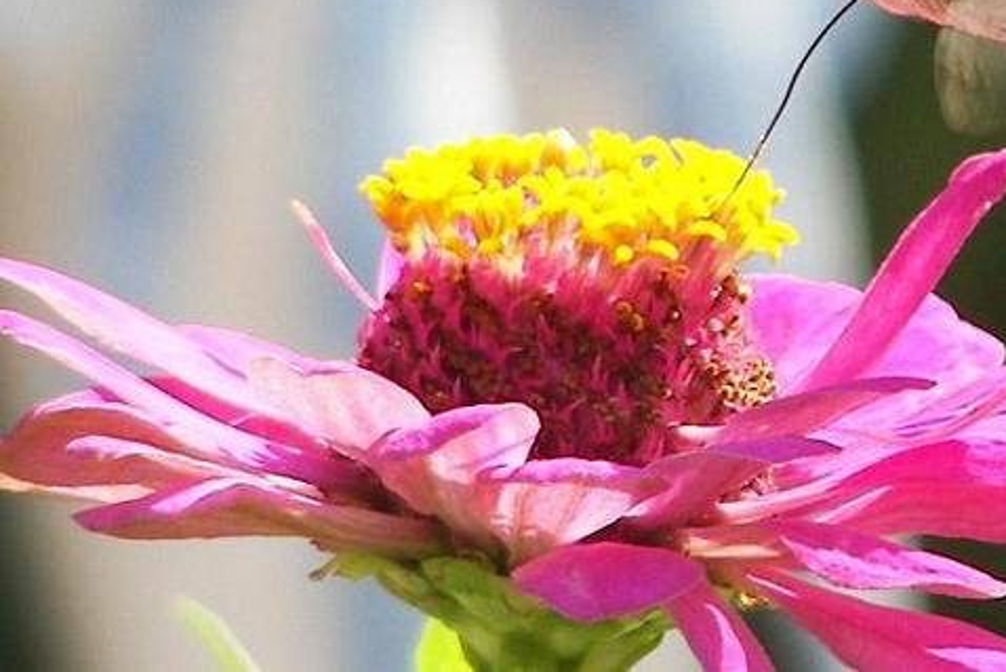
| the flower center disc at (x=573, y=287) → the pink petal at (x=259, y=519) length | 4.5 cm. |
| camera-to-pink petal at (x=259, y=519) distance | 28.3 cm. |
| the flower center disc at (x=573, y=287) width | 2.8 cm. |
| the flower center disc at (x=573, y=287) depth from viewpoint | 32.0 cm. |
